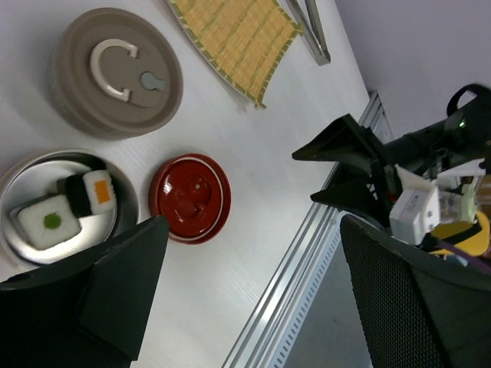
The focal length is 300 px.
1. From the middle of the image, which direction, right or left, should a sideways sweep go so that it meets the grey-brown round disc on its way to the border?
Left.
2. If the camera pans steadily, which direction, right or left, makes the grey-brown round disc drop out of view soonest?
Right.
3. To set a sponge in the opposite half of the image from the part of the metal tin at <31, 179>, should the robot put it in the left or right half?
Right.
